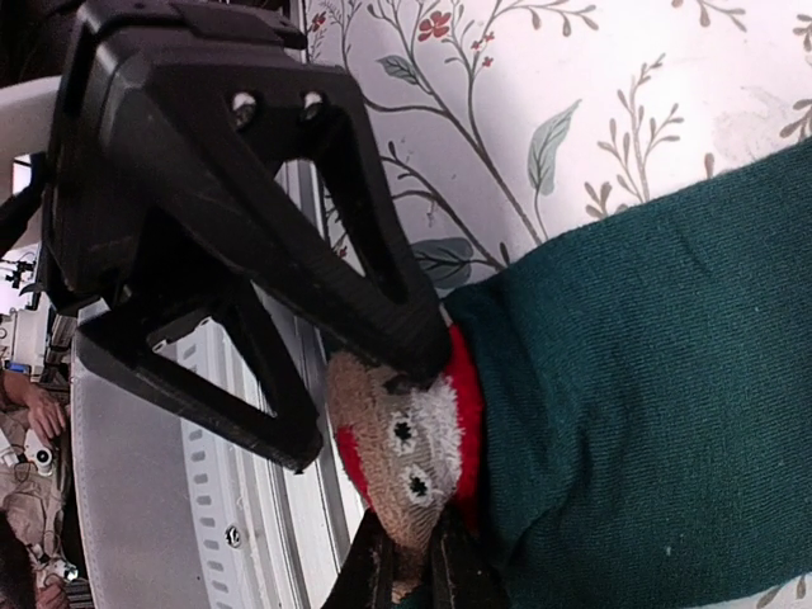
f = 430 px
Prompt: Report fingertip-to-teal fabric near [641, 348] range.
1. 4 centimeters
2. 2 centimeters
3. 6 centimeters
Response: 3

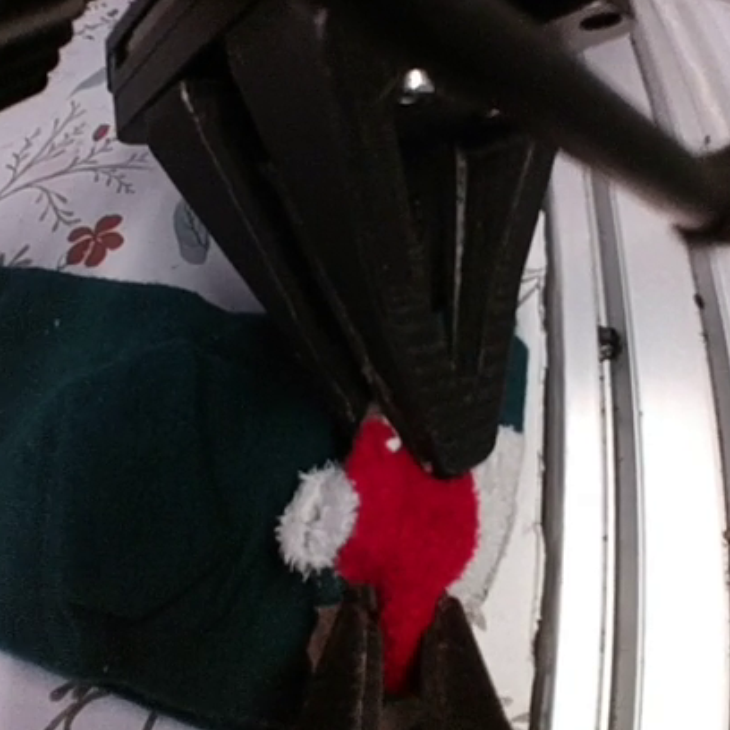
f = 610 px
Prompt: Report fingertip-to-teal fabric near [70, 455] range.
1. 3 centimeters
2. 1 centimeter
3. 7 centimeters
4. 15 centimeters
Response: 3

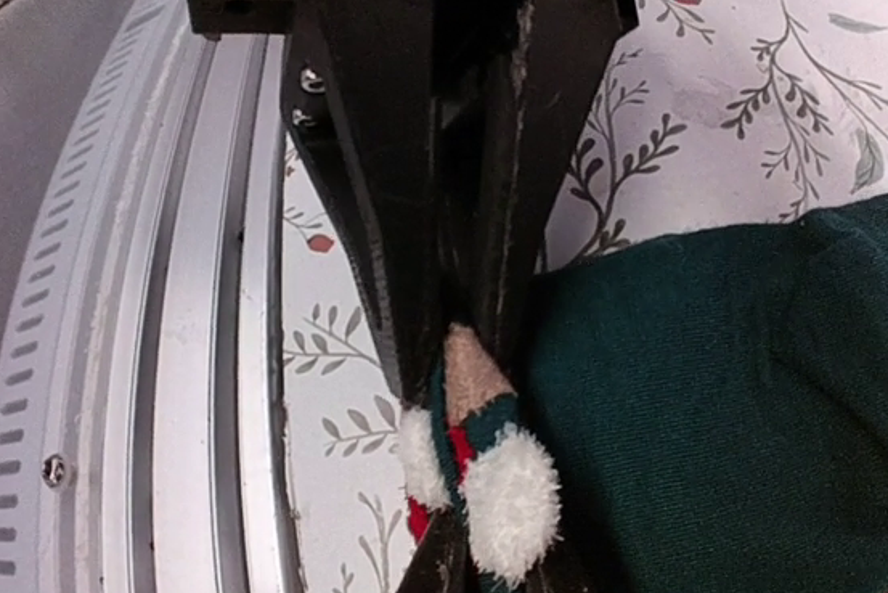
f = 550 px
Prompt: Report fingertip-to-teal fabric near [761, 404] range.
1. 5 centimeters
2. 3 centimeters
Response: 1

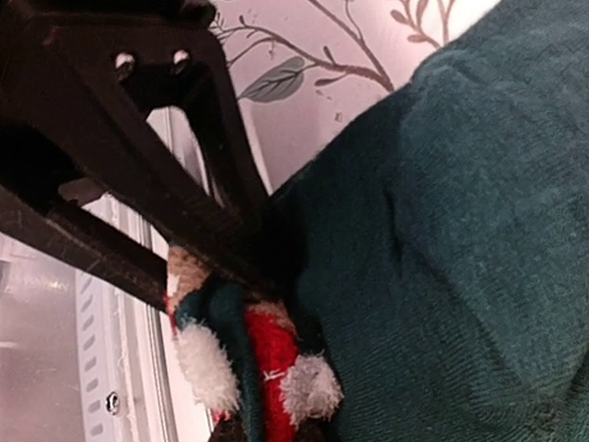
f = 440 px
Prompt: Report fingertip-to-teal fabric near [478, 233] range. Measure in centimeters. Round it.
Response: 6 centimeters.

